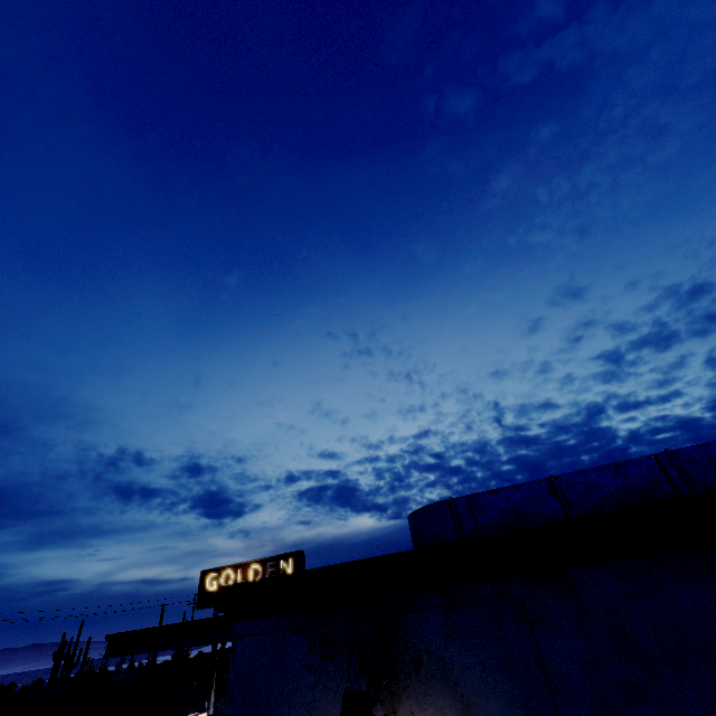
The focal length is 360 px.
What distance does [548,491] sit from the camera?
3.43m

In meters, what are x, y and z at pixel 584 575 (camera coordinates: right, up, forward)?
(1.43, -1.37, 2.26)

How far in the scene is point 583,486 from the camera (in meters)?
3.35

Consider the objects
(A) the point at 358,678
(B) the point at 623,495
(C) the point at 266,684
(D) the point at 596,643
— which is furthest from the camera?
(B) the point at 623,495

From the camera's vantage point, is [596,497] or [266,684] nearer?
[266,684]

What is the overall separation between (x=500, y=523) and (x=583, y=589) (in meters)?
1.22

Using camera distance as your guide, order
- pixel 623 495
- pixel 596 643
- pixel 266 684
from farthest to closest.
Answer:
pixel 623 495, pixel 266 684, pixel 596 643

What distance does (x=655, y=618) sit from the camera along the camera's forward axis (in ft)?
6.72

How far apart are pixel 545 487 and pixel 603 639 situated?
1.48 meters

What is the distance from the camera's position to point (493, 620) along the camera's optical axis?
2299 millimetres

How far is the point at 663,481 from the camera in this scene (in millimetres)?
3154

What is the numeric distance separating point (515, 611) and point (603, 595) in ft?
1.74

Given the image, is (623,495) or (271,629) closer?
(271,629)

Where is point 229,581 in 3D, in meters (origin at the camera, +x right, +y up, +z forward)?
(-5.90, -10.29, 16.50)

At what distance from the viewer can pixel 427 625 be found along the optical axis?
241 cm

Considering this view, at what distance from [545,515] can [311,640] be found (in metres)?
2.29

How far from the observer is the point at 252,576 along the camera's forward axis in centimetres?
1623

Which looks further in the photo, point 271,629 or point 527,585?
point 271,629

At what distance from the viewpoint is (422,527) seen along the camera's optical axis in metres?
3.78

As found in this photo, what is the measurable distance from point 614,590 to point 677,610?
29 cm

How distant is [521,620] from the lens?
2.25m

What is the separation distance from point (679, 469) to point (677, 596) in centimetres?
152

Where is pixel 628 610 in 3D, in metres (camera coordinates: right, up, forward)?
(1.59, -1.48, 2.10)
